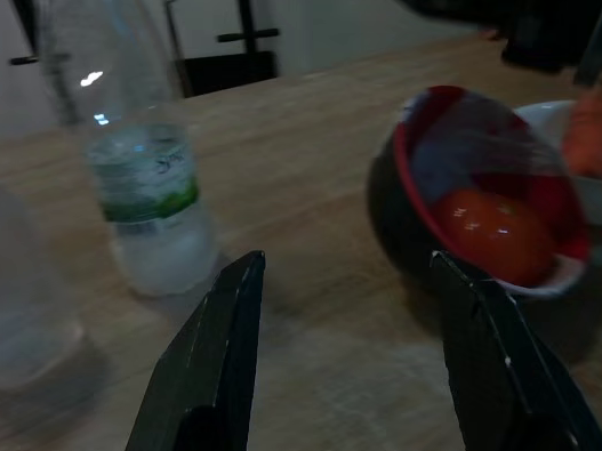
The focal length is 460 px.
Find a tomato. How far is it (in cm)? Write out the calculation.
Position in the image: (494, 232)
Endpoints: (440, 200), (553, 266)
Apparent size = √((553 − 440)² + (266 − 200)²) = 131 px
Actual size ≈ 6.8 cm
Depth = focal length × actual size / apparent size = 460 × 6.8 / 131 = 23.9 cm
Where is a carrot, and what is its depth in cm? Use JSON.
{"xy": [591, 127], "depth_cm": 32.4}
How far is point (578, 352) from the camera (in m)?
0.22
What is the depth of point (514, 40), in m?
0.23
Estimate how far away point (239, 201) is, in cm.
37.7
